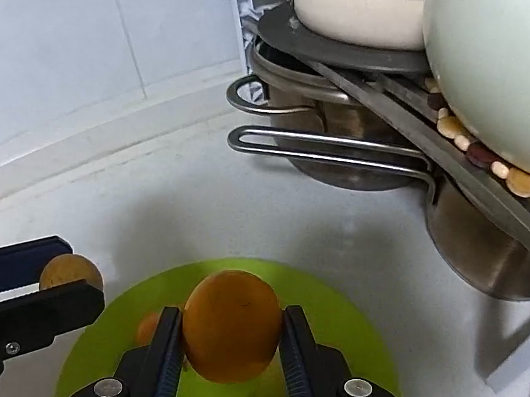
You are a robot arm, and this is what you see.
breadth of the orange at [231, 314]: 1.1 inches
